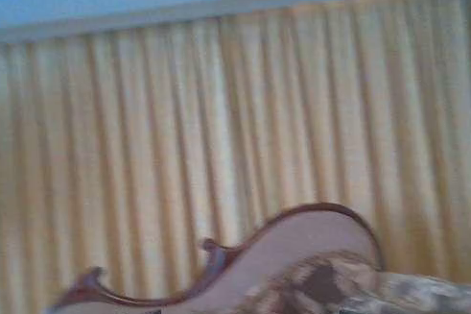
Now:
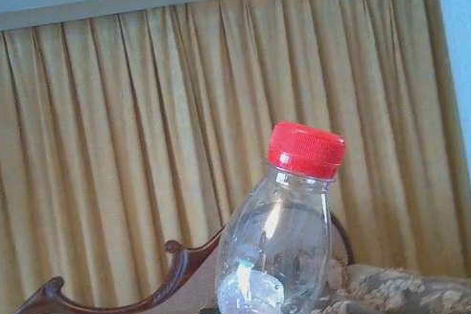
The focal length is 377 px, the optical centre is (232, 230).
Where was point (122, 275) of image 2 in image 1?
[155, 270]
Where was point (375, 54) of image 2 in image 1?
[413, 67]
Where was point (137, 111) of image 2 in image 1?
[178, 115]
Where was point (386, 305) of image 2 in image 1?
[419, 308]
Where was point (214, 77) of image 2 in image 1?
[253, 85]
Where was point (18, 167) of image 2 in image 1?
[64, 163]
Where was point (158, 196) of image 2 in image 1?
[194, 197]
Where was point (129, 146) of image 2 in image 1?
[168, 148]
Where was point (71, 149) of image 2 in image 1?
[114, 148]
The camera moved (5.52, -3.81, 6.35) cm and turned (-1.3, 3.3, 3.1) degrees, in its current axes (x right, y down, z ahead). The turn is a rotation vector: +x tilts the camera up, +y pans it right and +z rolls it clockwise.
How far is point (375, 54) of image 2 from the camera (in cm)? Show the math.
Same point in image 1: (413, 67)
Lens distortion: small
With the camera's turn undone = (413, 67) rotated by (1.3, -3.3, -3.1) degrees = (380, 52)
Shift in x = 380 - 375 = 5 px, too small to triangulate
Depth by eye ≈ 224.0 cm
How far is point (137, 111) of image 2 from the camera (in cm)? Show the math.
Same point in image 1: (178, 115)
Lens distortion: small
With the camera's turn undone = (178, 115) rotated by (1.3, -3.3, -3.1) degrees = (149, 108)
Shift in x = 149 - 137 = 12 px
Pixels from centre = 149 - 232 = -83 px
Depth = (focal length · move right - pixels from centre · move ahead) / shift = (377 · 5.52 - (-83) · 6.35) / 12 = (2081.04 - (-527.05)) / 12 = 2608.09 / 12 = 217.3 cm
